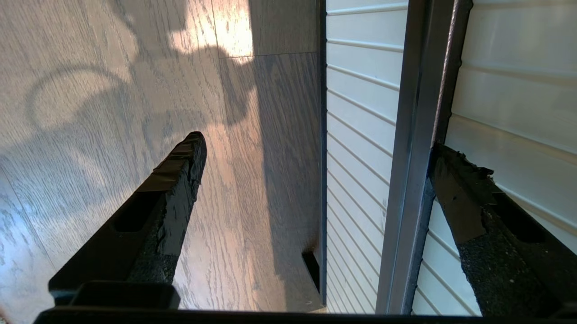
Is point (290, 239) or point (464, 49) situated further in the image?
point (290, 239)

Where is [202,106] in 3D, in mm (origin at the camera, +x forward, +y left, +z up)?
(356, 107, 69)

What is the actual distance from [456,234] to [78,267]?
4.44 inches

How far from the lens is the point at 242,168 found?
404mm

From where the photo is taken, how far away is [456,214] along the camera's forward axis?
0.342 ft

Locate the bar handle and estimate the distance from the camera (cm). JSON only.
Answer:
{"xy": [422, 134], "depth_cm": 13.7}

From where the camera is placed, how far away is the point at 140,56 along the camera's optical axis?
0.32 metres

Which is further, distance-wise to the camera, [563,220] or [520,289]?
[563,220]

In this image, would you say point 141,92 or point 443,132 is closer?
point 443,132

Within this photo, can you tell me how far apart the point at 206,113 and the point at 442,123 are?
290 mm

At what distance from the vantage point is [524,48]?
0.10m

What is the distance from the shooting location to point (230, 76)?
1.152 ft

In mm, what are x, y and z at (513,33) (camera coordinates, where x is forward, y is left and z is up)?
(102, -79, 46)

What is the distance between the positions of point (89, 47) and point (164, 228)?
313 mm

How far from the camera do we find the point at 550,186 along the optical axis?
0.324 ft

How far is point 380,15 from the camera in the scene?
0.565ft

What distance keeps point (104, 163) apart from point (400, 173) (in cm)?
34.6

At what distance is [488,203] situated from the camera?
0.09m
